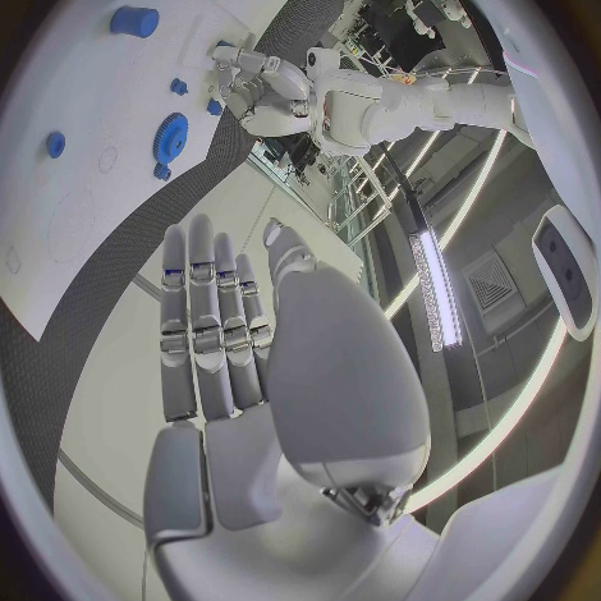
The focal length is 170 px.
Query: What distance is point column 175, row 161 from the camera at? Measure in cm. No need to be exact.
Result: 21 centimeters
Query: Taking 100 centimeters as the threshold, is point column 430, row 374 beyond it from the camera? Reply YES or NO.
Result: YES
Query: Estimate the distance from the camera to point column 210, row 170. Measure in cm. No need to be exact.
Result: 38 centimeters
Query: Is point column 145, row 344 more remote from the camera than point column 289, row 215? Reply YES or NO.
Result: NO
Query: Can you tell me which is farther away, point column 142, row 256 or point column 233, row 129?
Result: point column 233, row 129
Query: What is the distance between point column 145, row 344 and point column 430, row 374, measured point to point? Measure in cm. No need to be exact.
Result: 276 centimeters
